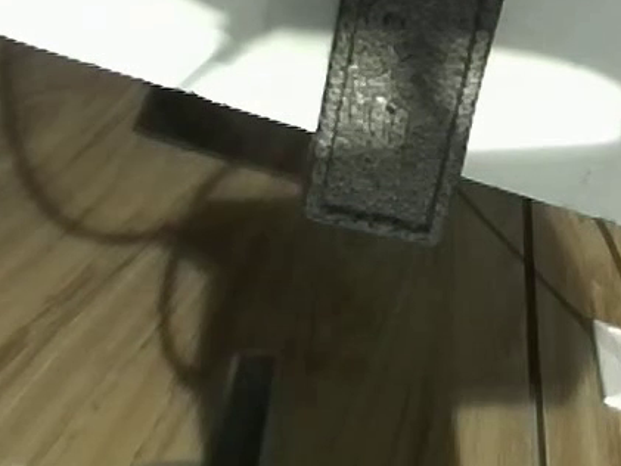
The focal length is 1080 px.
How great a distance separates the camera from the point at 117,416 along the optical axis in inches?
26.43

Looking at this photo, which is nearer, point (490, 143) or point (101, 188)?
point (490, 143)

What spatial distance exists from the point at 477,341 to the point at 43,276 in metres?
0.34

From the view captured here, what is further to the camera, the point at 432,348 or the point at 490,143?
the point at 432,348

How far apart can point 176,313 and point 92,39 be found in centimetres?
43.2

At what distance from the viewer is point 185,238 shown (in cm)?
92.6

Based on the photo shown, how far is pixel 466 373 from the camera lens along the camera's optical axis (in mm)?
817

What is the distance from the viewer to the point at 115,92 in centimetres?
123.1

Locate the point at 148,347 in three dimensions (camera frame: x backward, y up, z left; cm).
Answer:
(-75.4, -7.9, 11.1)

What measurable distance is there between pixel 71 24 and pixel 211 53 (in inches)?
2.04

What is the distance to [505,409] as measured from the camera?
2.553 ft

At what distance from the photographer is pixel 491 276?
997 mm

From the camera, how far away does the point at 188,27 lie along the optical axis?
0.38 m

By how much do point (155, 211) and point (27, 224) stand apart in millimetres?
121

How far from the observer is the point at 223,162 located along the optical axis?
1.10 m

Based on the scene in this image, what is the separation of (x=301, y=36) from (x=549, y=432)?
47.3 cm

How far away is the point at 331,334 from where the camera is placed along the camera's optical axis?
82.9 cm

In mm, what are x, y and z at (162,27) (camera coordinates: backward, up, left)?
(-386, 72, 51)

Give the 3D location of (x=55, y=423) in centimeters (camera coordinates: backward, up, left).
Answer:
(-65.1, -11.4, 15.1)

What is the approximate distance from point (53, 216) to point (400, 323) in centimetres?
30.0
